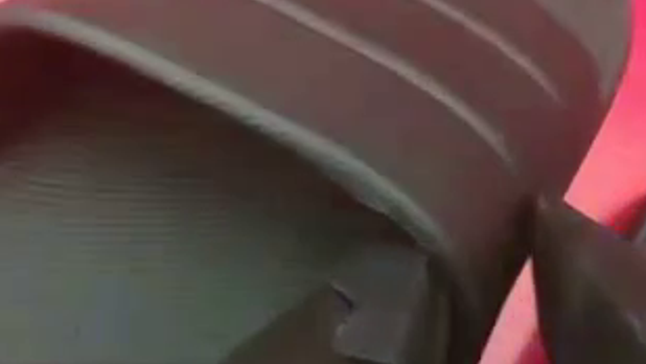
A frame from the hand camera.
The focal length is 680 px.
Q: Next: the spot at pixel column 283, row 72 or the spot at pixel column 402, row 335, which is closer to the camera?
A: The spot at pixel column 402, row 335.
Q: Estimate the true distance between the spot at pixel column 333, row 339 and the spot at pixel column 460, row 180.
A: 4.4 centimeters.
Q: How far is it from the spot at pixel column 496, row 285 over to the spot at pixel column 218, row 183?
A: 5.3 centimeters.
Q: Which is the more faraway one, the spot at pixel column 333, row 339 or the spot at pixel column 460, row 180?
A: The spot at pixel column 460, row 180.
Q: I want to know how far the spot at pixel column 327, row 30 is from the spot at pixel column 283, row 72.
A: 1.3 centimeters.
Q: How far does the camera sit from the spot at pixel column 327, row 30?
A: 11.4 centimeters.
Q: Is the spot at pixel column 496, row 285 in excess of 20 centimeters from the lens? True or false?
A: False.
